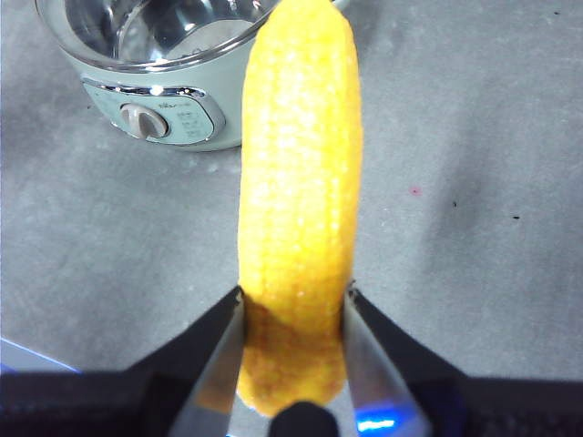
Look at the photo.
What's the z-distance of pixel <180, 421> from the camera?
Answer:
~72 millimetres
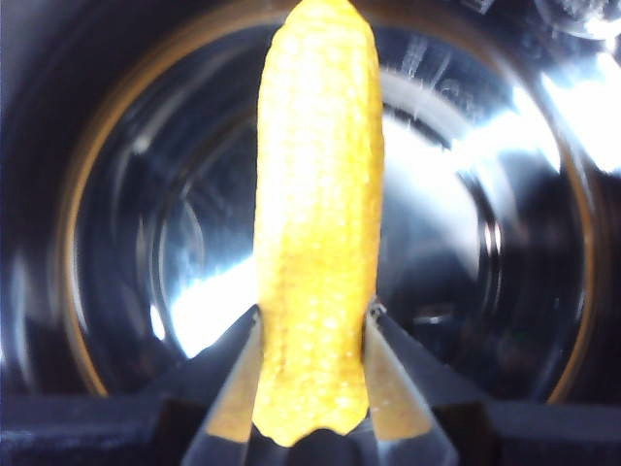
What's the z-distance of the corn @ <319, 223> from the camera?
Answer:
~112 millimetres
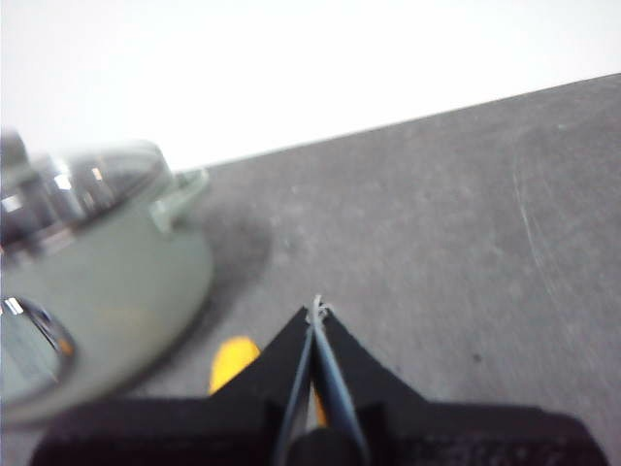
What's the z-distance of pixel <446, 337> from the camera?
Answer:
~310 millimetres
